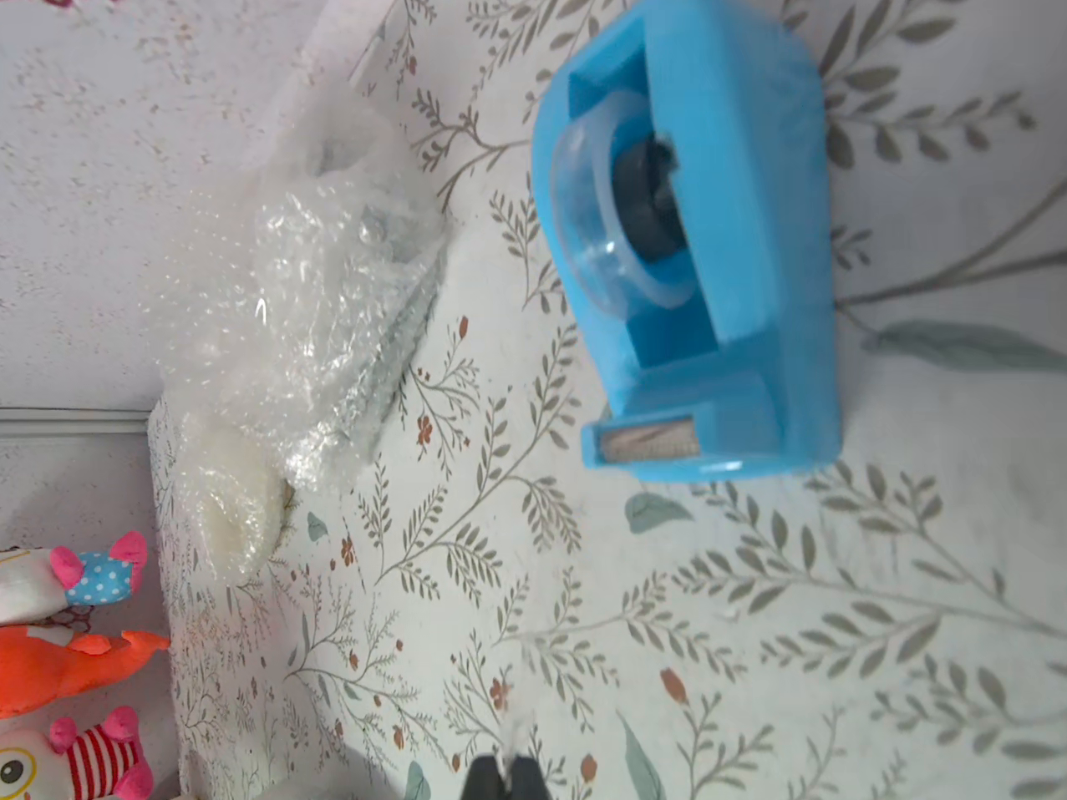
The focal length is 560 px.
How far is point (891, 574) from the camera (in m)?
0.12
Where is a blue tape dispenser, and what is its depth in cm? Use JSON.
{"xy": [699, 234], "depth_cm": 11.6}
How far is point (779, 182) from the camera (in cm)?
11.3
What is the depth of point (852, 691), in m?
0.13
